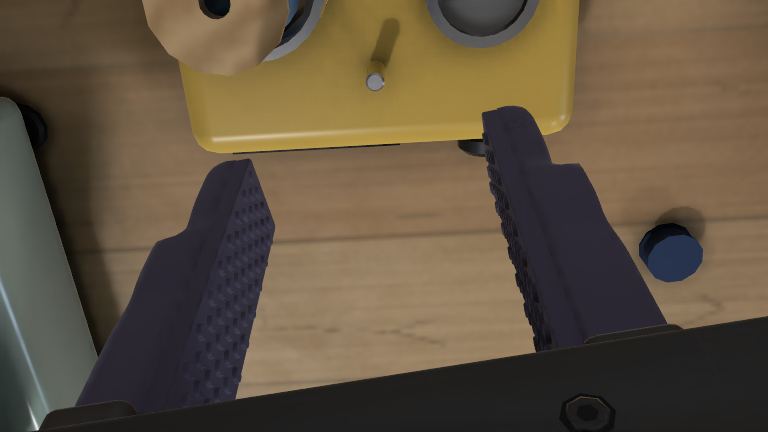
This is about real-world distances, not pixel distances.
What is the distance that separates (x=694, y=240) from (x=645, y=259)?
0.03 m

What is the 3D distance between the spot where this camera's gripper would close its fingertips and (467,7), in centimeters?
8.5

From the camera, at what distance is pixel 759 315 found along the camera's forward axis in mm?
324

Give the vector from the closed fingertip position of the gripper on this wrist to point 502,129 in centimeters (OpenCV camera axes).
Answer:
(2.7, -0.8, -1.8)

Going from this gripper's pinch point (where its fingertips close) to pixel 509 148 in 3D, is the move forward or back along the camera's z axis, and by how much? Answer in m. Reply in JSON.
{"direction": "back", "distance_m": 0.025}

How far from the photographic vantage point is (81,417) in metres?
0.09

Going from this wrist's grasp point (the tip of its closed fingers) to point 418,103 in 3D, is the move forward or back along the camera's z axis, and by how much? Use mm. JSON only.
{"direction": "forward", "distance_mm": 75}

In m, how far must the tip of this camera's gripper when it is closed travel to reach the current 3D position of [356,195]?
0.15

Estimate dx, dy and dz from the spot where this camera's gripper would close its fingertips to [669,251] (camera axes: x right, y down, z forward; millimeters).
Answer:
(131, 26, 143)

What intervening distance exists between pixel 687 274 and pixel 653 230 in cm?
2.5

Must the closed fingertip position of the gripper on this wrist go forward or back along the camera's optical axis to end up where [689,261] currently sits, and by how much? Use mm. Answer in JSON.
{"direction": "forward", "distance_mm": 145}

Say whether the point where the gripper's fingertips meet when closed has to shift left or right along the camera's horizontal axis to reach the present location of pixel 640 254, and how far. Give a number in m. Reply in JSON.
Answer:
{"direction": "right", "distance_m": 0.123}

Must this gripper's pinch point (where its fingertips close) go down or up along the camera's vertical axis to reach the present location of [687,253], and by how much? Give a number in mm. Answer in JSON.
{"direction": "down", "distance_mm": 27}

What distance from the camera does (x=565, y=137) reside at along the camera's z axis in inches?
11.21

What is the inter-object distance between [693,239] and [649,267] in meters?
0.02

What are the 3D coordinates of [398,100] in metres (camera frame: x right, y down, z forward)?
(0.005, -0.040, 0.227)

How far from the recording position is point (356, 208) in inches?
11.84

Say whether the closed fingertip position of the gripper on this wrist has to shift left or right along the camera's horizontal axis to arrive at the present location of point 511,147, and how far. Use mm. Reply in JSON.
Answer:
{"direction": "right", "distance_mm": 27}

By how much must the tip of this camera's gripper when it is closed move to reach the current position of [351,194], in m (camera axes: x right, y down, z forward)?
(-0.012, 0.001, 0.145)

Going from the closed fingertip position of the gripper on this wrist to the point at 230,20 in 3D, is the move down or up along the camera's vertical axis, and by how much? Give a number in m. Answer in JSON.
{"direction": "up", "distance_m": 0.038}
